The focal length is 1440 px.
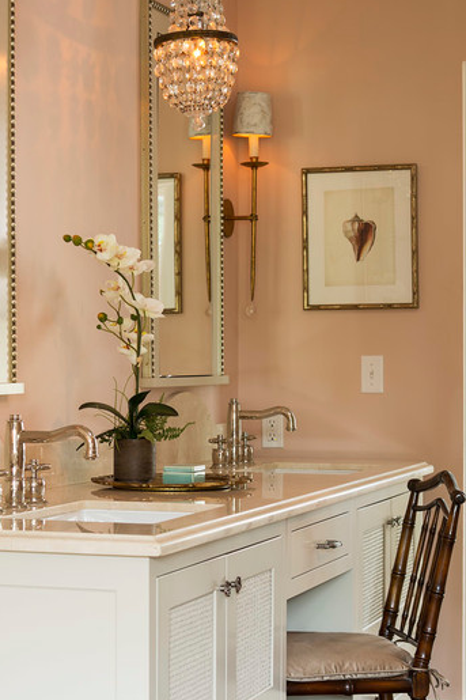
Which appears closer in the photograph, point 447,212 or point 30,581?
point 30,581

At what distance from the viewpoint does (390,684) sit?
342cm

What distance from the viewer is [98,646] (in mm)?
2533

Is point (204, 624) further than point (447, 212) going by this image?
No

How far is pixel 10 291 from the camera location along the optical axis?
3307mm

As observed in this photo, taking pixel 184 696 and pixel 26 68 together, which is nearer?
pixel 184 696

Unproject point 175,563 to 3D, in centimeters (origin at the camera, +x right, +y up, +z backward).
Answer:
(-10, -38, -260)

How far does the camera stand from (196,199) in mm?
4419

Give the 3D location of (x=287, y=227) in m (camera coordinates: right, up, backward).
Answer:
(0.18, 0.41, -4.84)

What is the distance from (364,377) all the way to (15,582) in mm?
2317

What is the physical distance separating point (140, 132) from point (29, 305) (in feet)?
2.74

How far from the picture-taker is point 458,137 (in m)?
4.65

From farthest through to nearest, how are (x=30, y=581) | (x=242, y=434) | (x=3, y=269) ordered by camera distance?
1. (x=242, y=434)
2. (x=3, y=269)
3. (x=30, y=581)

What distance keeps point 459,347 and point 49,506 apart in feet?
6.35

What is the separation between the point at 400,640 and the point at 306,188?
1610mm

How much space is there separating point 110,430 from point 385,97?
5.53 feet

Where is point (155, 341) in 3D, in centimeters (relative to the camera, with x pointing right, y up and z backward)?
(-22, 2, -412)

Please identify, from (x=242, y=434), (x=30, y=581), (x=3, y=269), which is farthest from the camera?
(x=242, y=434)

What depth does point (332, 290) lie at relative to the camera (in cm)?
478

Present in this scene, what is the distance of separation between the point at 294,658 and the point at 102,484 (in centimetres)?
63

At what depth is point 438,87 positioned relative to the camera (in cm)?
467

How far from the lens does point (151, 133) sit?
4.08 m

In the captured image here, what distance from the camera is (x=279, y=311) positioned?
4846 millimetres
